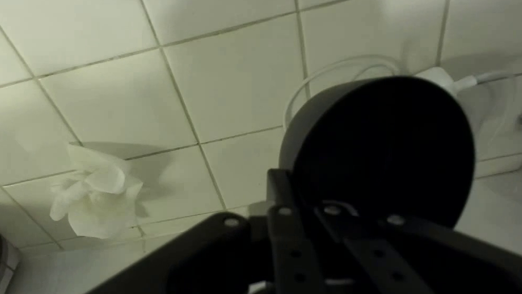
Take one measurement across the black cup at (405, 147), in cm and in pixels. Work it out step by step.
Actual size ≈ 8.2 cm
Edges: (286, 130), (475, 158)
Apparent size = √((475 - 286)² + (158 - 130)²) = 191 px
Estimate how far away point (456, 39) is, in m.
0.320
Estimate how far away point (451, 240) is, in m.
0.110
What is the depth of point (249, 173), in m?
0.424
